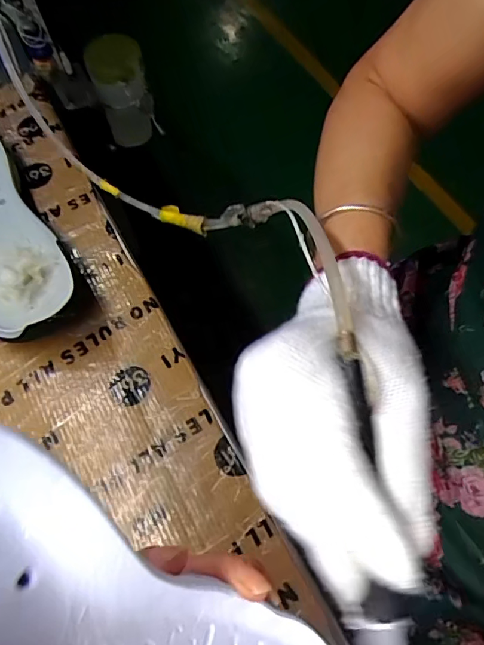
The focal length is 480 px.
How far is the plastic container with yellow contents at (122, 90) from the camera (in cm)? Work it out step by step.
Opposite edges: (106, 34), (135, 147)
True size: about 16.4 cm
Size in pixels = sqrt((135 - 106)^2 + (147 - 34)^2) = 117 px
Distance from the camera = focal length * true size / size in pixels = 480 * 16.4 / 117 = 67.3 cm
